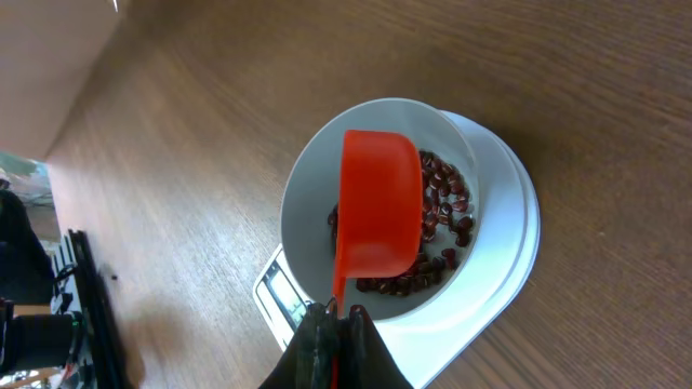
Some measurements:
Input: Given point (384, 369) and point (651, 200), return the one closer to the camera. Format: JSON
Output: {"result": "point (384, 369)"}
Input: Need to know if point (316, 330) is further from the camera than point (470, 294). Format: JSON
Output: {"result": false}
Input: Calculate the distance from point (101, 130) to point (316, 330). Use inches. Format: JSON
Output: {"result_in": 29.6}
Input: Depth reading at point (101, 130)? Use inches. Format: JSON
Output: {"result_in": 25.9}
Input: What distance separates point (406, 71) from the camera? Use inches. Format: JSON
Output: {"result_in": 11.9}
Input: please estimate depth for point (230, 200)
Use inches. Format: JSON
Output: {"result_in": 15.3}
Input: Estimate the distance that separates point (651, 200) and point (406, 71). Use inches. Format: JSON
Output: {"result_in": 7.6}
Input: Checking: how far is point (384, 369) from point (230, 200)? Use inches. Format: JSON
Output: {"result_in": 13.9}
